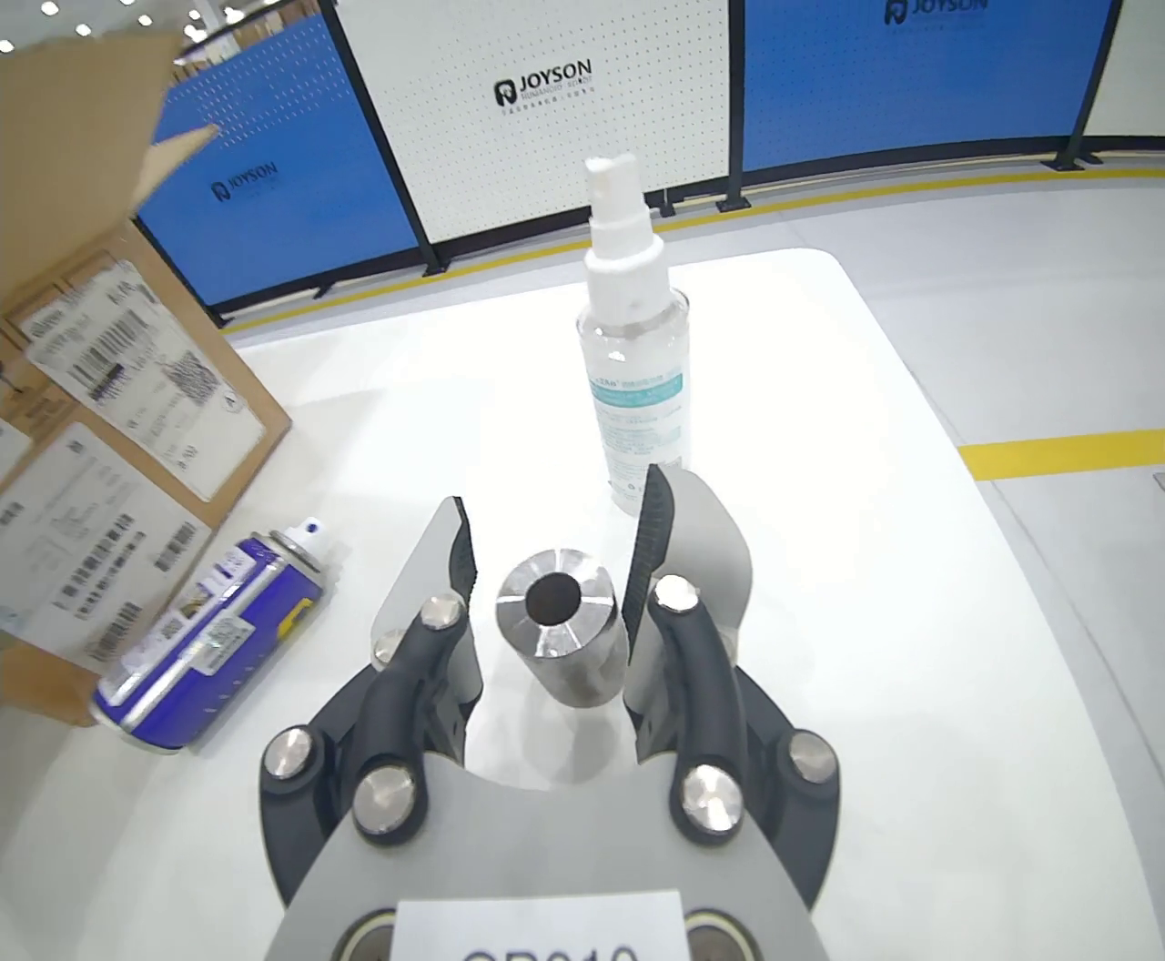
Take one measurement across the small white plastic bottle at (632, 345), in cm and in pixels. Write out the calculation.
Physical span ~ 14.1 cm
Edges: (630, 155), (635, 513)
Apparent span = sqrt((635 - 630)**2 + (513 - 155)**2) = 358 px
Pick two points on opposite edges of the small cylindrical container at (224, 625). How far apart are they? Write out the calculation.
Physical span ~ 4.6 cm
Edges: (179, 595), (259, 665)
Apparent span = sqrt((259 - 179)**2 + (665 - 595)**2) = 106 px
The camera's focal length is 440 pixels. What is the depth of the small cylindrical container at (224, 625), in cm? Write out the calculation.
Distance from the camera = focal length * physical span / apparent span = 440 * 4.6 / 106 = 19.1 cm
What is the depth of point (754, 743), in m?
0.067
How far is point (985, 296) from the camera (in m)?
1.216
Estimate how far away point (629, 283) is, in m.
0.140
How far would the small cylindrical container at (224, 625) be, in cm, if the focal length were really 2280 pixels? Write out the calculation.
Distance from the camera = focal length * physical span / apparent span = 2280 * 4.6 / 106 = 98.9 cm
